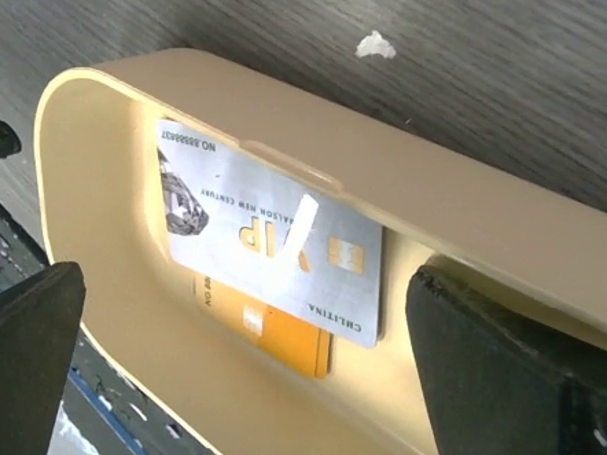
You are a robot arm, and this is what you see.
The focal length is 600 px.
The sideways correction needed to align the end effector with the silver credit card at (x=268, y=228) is 0.3 inches to the right.
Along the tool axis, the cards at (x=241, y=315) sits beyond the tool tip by 0.8 inches.
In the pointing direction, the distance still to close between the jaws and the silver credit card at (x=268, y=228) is 1.0 inches.
